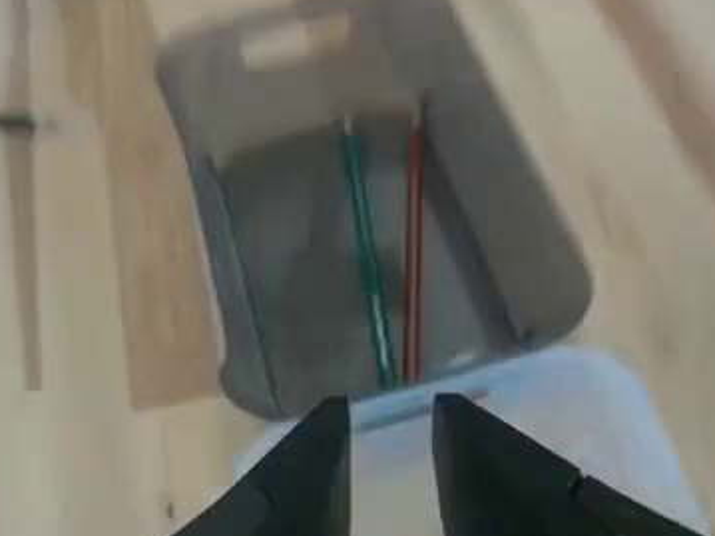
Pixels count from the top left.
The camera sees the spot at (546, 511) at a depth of 6.7 cm.
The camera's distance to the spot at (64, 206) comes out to 36.6 cm.
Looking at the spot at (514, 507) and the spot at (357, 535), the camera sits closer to the spot at (514, 507).
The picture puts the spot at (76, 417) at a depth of 30.6 cm.
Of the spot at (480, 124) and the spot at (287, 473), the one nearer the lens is the spot at (287, 473).
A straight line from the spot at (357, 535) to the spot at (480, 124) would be 19.1 cm long.
